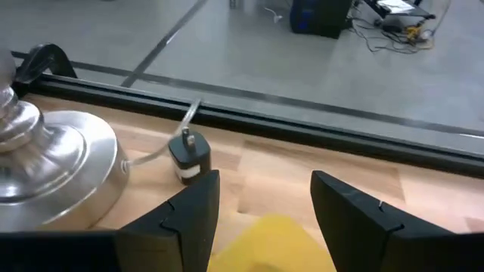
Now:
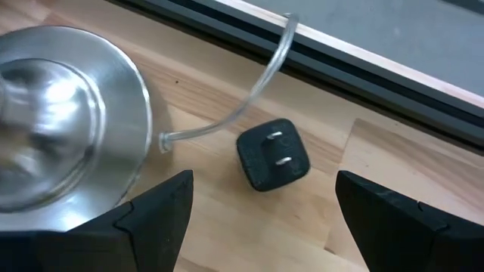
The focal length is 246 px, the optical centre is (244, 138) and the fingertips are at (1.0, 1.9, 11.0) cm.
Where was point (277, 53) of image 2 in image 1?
[189, 111]
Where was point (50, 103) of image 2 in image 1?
[61, 141]
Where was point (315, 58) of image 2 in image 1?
[213, 110]
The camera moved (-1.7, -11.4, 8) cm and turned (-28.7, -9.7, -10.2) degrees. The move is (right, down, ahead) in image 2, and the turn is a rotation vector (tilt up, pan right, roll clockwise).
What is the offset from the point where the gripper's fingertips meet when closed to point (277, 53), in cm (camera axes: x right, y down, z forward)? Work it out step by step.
In image 1: (189, 111)
Lens distortion: small
Corrected for the turn = (189, 111) rotated by (28.7, 9.7, 10.2) degrees = (244, -39)
Shift in y = -39 - 53 = -92 px
Pixels from centre = -39 - 138 = -177 px
Depth = (focal length * move down - pixels from centre * move ahead) / shift = (246 * (-11.4) - (-177) * 8) / (-92) = (-2804.4 - (-1416)) / (-92) = -1388.4 / (-92) = 15.1 cm
Right of the camera = (x - centre x) * depth / focal length = (277 - 244) * 15.1 / 246 = 2.0 cm
Down from the camera = (y - centre y) * depth / focal length = (53 - 138) * 15.1 / 246 = -5.2 cm
Offset = (right, down, depth) - fingertips = (2.0, -5.2, 15.1) - (1.0, 1.9, 11.0) = (1.0, -7.1, 4.1) cm
Between the fingers? no
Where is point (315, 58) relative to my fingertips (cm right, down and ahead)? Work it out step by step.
In image 1: (213, 110)
Lens distortion: small
Corrected for the turn = (213, 110) rotated by (28.7, 9.7, 10.2) degrees = (273, -37)
Shift in y = -37 - 58 = -95 px
Pixels from centre = -37 - 138 = -175 px
Depth = (focal length * move down - pixels from centre * move ahead) / shift = (246 * (-11.4) - (-175) * 8) / (-95) = (-2804.4 - (-1400)) / (-95) = -1404.4 / (-95) = 14.8 cm
Right of the camera = (x - centre x) * depth / focal length = (315 - 244) * 14.8 / 246 = 4.3 cm
Down from the camera = (y - centre y) * depth / focal length = (58 - 138) * 14.8 / 246 = -4.8 cm
Offset = (right, down, depth) - fingertips = (4.3, -4.8, 14.8) - (1.0, 1.9, 11.0) = (3.3, -6.7, 3.8) cm
Between the fingers? no
